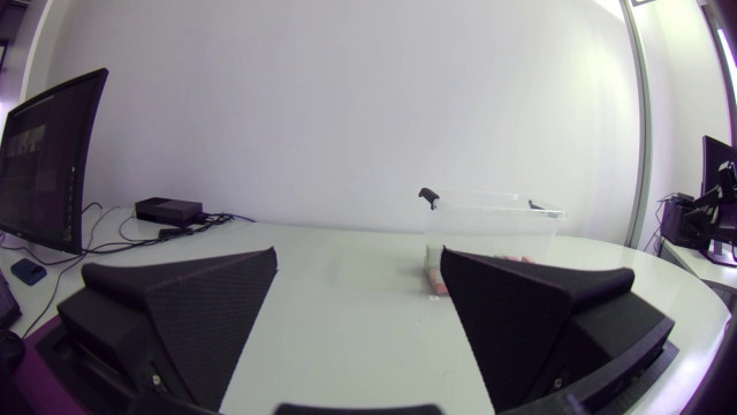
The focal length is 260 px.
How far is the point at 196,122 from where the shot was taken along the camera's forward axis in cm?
76.1

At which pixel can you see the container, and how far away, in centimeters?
(494, 225), 39.7 centimeters

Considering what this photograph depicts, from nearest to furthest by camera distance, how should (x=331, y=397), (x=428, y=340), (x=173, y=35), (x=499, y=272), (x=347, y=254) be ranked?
(x=499, y=272) → (x=331, y=397) → (x=428, y=340) → (x=347, y=254) → (x=173, y=35)

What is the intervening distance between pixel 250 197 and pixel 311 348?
2.017 ft

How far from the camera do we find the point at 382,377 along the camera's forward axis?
0.814 ft

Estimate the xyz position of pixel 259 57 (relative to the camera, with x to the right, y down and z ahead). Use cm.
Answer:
(-31.7, -42.3, 72.7)

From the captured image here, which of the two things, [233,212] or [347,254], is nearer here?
[347,254]

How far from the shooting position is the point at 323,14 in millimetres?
703

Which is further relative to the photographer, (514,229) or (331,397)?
(514,229)

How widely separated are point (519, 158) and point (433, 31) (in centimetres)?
51.9

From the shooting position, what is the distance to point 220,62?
727 mm

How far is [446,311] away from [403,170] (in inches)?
18.92

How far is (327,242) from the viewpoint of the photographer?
0.69m

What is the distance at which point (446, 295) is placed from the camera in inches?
17.21

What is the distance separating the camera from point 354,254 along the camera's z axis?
62.6 cm

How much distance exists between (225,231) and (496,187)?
880 mm

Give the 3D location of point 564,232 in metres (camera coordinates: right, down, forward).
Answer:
(0.863, 0.184, 0.826)

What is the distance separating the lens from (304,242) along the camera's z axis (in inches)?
26.53
